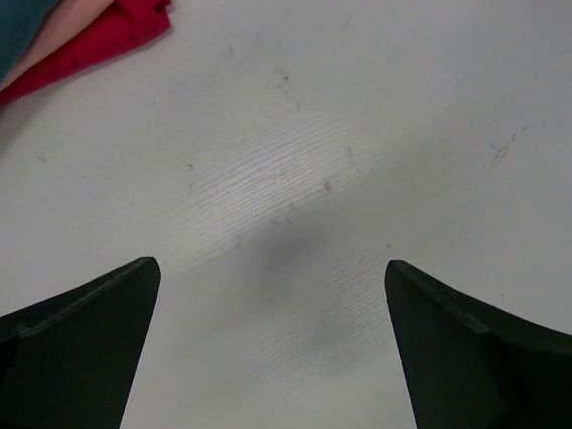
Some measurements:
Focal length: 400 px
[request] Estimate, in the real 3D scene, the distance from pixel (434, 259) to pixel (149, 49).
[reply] Just about 261 millimetres.
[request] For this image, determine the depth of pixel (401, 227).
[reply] It's about 290 millimetres away.
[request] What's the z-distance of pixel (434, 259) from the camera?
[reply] It's about 291 millimetres away.
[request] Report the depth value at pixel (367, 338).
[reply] It's about 293 millimetres away.
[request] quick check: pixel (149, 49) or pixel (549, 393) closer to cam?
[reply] Closer: pixel (549, 393)
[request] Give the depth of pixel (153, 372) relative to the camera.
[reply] 297 millimetres.
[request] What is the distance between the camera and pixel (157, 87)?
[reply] Close to 291 millimetres.
